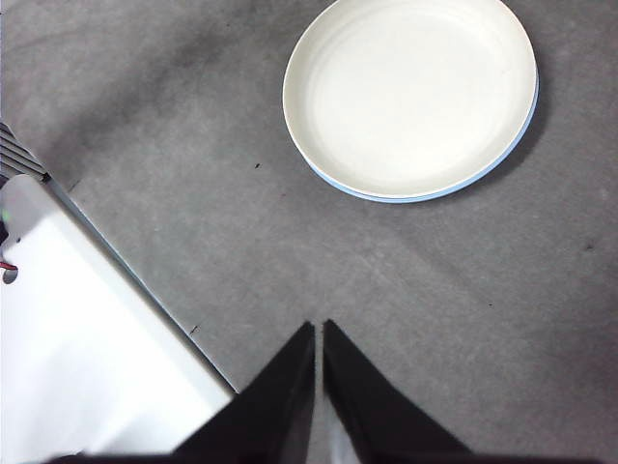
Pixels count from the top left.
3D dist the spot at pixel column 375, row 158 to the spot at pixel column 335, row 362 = 11.5 in.
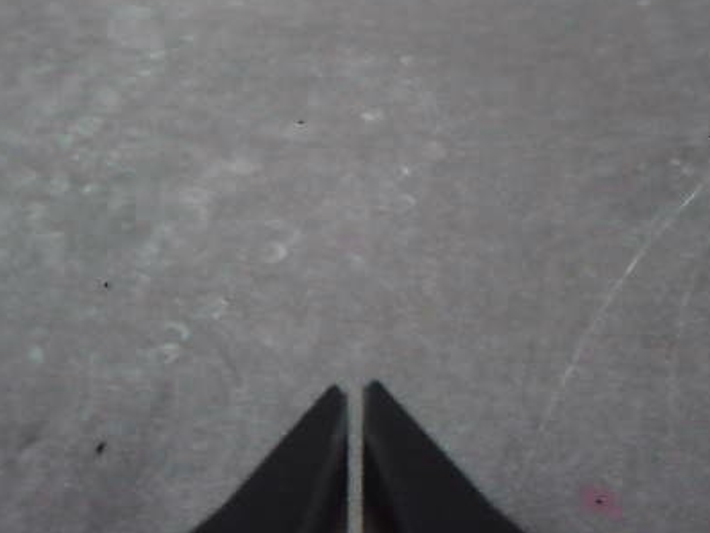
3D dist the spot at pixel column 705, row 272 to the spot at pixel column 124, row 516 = 9.7 in.
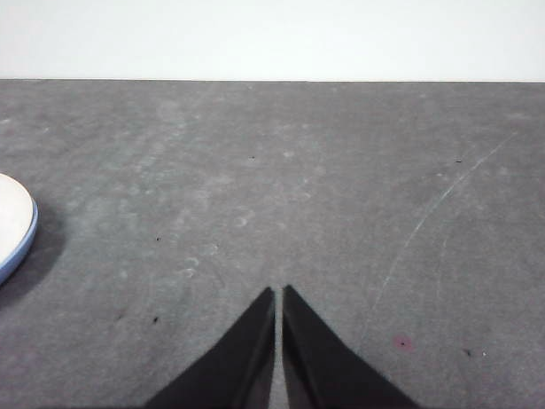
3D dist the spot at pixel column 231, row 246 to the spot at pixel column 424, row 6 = 20.2 in.
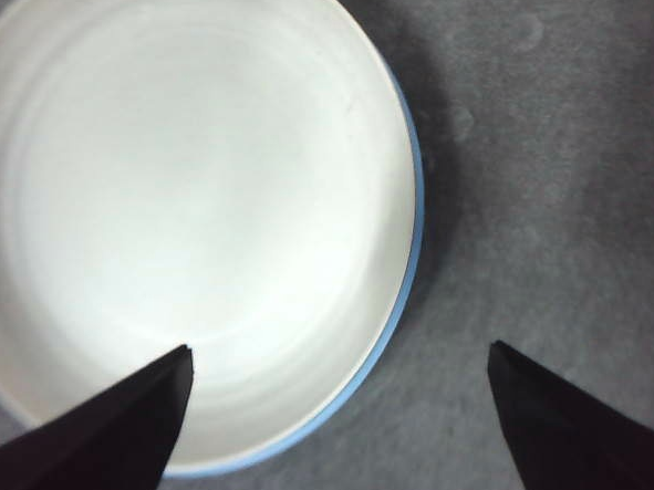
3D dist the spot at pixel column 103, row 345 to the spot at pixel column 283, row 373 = 3.4 in.
